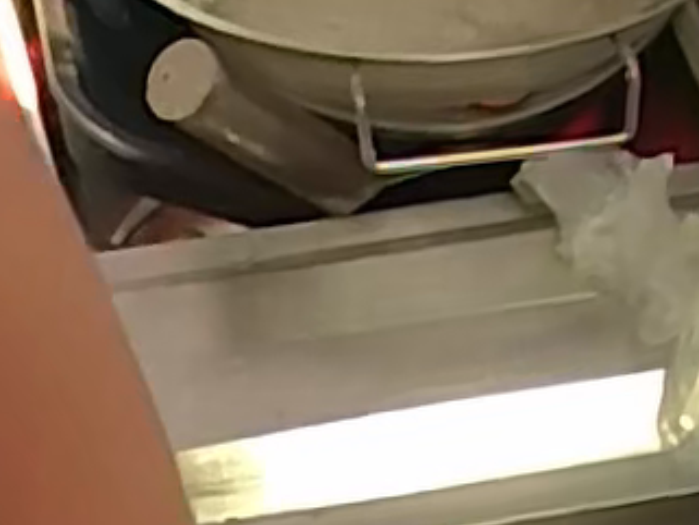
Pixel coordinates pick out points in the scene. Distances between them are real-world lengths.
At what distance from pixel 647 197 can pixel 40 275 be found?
1.040 ft

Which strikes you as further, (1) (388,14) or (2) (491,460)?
(1) (388,14)

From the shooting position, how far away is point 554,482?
0.479 meters

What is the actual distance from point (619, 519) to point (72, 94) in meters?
0.335

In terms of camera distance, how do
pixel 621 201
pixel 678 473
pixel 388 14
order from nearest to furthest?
pixel 678 473 < pixel 621 201 < pixel 388 14

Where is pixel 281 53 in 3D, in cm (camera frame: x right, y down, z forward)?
(-2.4, -7.6, 49.9)

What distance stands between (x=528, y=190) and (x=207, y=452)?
0.636 ft

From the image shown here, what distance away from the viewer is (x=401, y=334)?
20.00 inches

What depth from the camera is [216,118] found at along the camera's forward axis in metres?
0.505

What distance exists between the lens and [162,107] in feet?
1.671

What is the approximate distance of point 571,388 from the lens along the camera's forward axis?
49.2 cm

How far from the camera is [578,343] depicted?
0.498 m

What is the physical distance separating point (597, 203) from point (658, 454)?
0.104 metres

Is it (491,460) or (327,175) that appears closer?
(491,460)

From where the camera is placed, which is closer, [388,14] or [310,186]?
[310,186]

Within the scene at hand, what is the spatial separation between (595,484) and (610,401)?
32 millimetres

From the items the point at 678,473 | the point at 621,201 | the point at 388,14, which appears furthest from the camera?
the point at 388,14

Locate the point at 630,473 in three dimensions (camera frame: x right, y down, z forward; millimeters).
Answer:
(102, 77, 478)

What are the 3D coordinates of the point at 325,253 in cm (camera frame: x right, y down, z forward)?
(-1.0, -0.3, 56.0)

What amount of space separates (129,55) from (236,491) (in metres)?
0.305

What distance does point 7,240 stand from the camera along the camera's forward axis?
0.868 feet

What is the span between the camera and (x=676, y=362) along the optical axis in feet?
1.564

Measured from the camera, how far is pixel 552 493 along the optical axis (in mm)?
478
